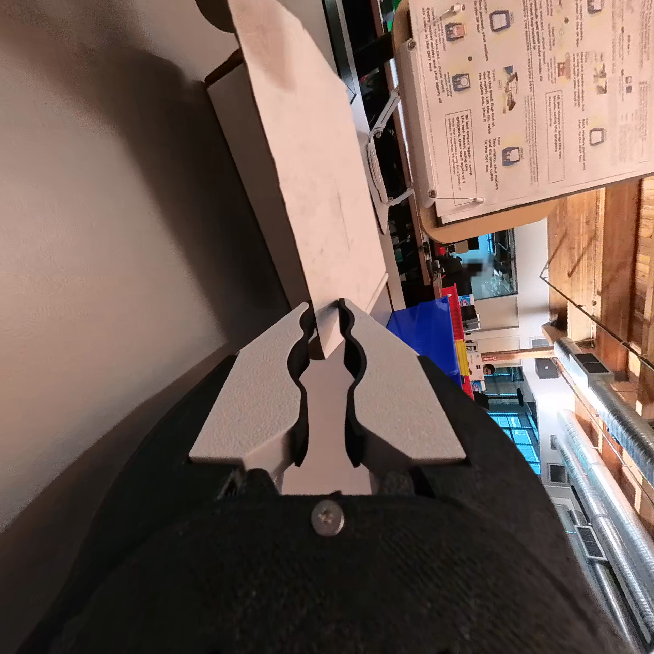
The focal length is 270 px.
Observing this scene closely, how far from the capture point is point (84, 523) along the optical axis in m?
0.081

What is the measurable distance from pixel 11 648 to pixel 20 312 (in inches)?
3.21

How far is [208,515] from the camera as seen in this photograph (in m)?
0.050

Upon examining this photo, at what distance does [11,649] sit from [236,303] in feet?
0.415

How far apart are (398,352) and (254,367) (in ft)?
0.161

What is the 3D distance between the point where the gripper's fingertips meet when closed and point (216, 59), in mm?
160

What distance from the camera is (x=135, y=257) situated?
10.5cm

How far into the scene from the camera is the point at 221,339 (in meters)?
0.138

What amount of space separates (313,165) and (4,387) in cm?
14.5

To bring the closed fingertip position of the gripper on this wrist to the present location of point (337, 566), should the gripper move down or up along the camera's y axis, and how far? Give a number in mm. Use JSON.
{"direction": "down", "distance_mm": 53}

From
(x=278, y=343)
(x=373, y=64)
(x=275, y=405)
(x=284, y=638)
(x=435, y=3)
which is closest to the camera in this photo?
(x=284, y=638)

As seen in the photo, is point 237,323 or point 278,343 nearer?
point 278,343

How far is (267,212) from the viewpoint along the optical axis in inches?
6.21

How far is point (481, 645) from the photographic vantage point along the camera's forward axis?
0.037 m

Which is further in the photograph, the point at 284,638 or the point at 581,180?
the point at 581,180

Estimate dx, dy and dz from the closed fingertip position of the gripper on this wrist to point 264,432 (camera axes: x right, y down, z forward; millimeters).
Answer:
(-16, 41, -84)

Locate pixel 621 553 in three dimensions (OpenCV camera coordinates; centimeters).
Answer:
(456.7, 350.6, 425.0)

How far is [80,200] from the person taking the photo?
0.091 meters

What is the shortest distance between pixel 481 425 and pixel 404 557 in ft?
0.130

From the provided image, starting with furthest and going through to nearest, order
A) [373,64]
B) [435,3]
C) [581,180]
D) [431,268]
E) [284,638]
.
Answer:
1. [431,268]
2. [373,64]
3. [581,180]
4. [435,3]
5. [284,638]

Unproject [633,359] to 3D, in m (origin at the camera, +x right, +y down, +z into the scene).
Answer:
(5.032, 0.540, 4.507)

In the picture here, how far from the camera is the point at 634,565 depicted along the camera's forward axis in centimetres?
405.9

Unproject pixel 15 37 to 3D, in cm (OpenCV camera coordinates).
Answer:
(-9.3, -8.6, 8.2)

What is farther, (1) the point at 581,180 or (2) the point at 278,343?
(1) the point at 581,180

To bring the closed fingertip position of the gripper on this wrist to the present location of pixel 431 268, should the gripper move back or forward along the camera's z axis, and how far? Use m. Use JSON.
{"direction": "forward", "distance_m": 1.605}

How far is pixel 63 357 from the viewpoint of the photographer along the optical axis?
8.2cm

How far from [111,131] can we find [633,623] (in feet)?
25.204
